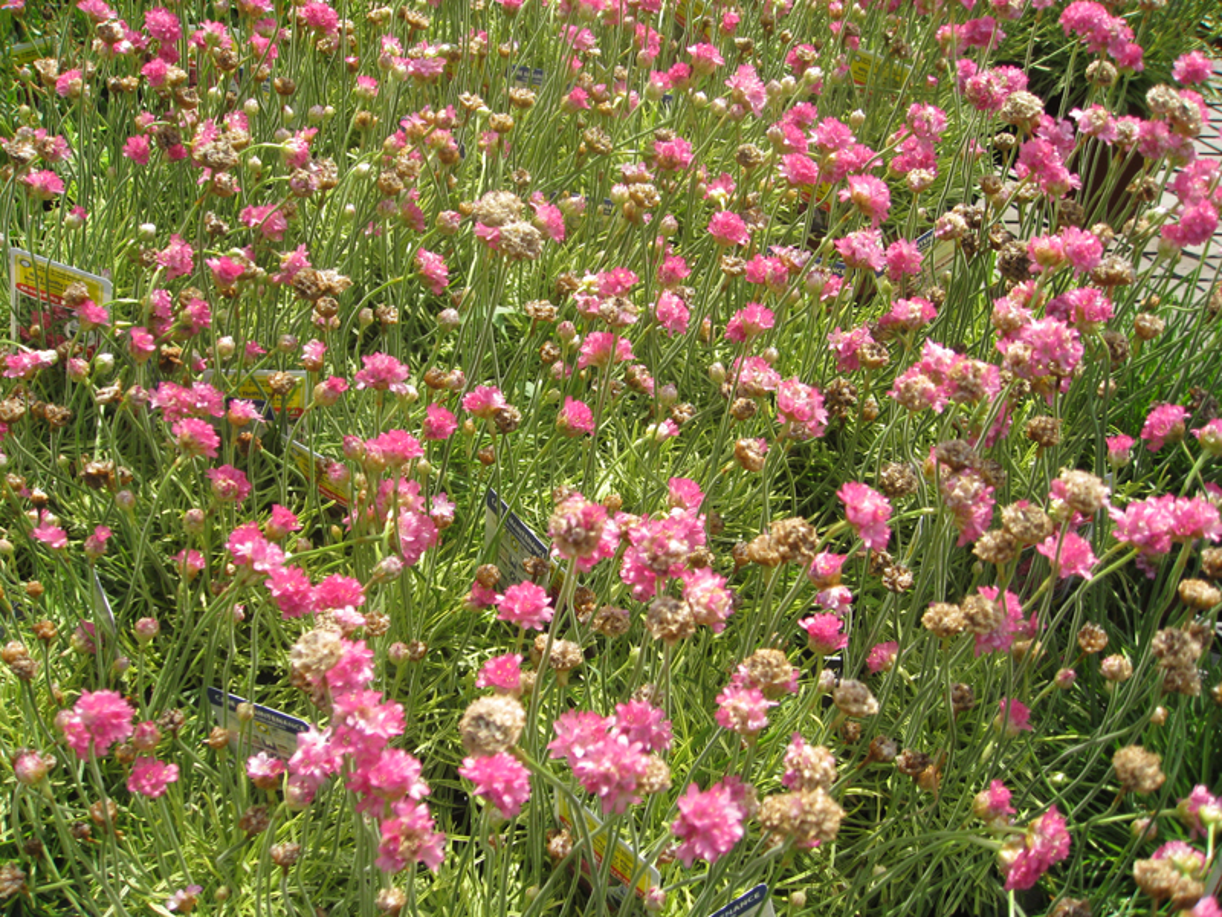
Prompt: With the gripper opened to 2 in, will the pink flower located at (x=709, y=821) fit between the fingers? Reply YES or NO.
Response: YES

Prompt: distance the pink flower located at (x=709, y=821) and the plastic plant tag located at (x=620, y=855)
Response: 3.8 in

Prompt: Which of the blue plant label located at (x=261, y=726) or the pink flower located at (x=709, y=821) is the shorter distance from the camera?
Response: The pink flower

